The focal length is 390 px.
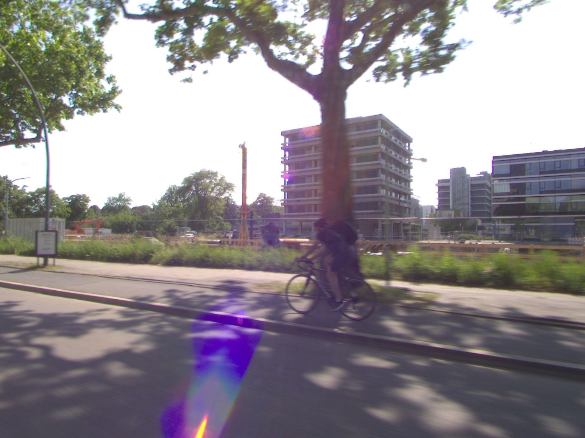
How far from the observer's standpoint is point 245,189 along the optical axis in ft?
216

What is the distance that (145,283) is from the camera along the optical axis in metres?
10.4

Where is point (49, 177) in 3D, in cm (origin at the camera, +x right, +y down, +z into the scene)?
(-938, -155, 1414)

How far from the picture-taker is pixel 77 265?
15.0 m

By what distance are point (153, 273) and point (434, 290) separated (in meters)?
8.56

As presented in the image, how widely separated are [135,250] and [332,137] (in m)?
11.2

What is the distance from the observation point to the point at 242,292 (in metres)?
9.05

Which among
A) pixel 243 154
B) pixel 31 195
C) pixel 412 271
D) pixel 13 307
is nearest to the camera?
pixel 13 307

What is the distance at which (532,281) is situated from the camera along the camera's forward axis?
9.98m

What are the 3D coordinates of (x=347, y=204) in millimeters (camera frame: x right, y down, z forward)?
(1198, -307, 8622)

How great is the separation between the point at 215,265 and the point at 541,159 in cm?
8498

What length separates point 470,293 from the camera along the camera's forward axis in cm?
931

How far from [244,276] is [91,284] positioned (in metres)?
4.39

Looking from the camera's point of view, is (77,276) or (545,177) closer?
(77,276)

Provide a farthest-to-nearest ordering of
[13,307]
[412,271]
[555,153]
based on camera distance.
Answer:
[555,153] → [412,271] → [13,307]

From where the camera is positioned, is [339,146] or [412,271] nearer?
[339,146]

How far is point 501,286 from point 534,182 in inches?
3228

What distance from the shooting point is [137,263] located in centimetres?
1591

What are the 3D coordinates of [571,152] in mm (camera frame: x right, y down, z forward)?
(52096, -12015, 77108)

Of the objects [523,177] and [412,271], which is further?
[523,177]

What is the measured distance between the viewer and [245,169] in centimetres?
6611

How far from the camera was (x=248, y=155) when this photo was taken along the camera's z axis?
6653 cm

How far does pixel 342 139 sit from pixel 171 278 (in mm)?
6231
